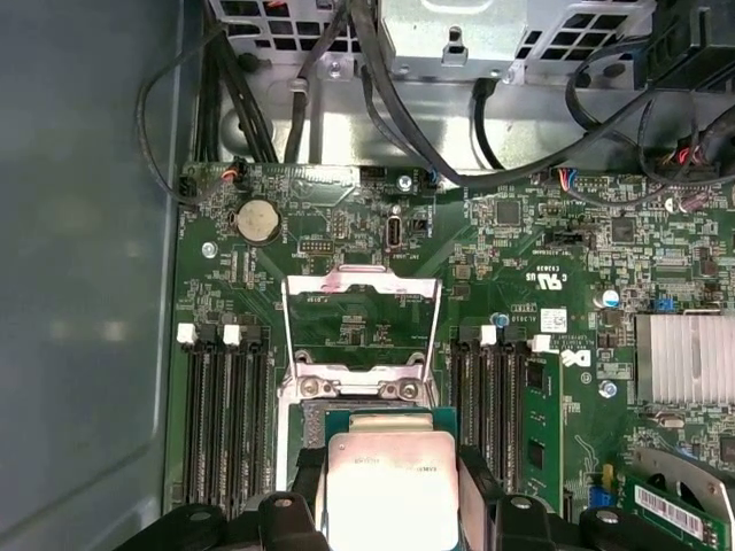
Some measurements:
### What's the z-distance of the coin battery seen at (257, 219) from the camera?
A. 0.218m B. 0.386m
A

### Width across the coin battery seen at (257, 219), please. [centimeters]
2.1cm

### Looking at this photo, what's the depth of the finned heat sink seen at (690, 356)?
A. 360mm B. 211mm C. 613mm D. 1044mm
B

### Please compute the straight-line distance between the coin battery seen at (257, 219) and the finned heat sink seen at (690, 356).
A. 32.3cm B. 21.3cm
B

